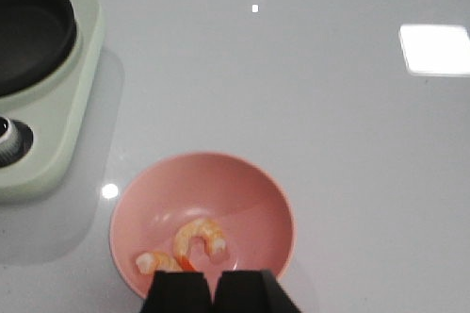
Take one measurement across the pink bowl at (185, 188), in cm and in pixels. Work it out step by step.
Real size ≈ 13.4 cm
Edges: (110, 228), (292, 218)
Size in pixels = sqrt((292 - 110)^2 + (228 - 218)^2) = 182 px
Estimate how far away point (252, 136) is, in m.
0.46
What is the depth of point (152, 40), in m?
0.54
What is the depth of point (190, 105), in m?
0.48
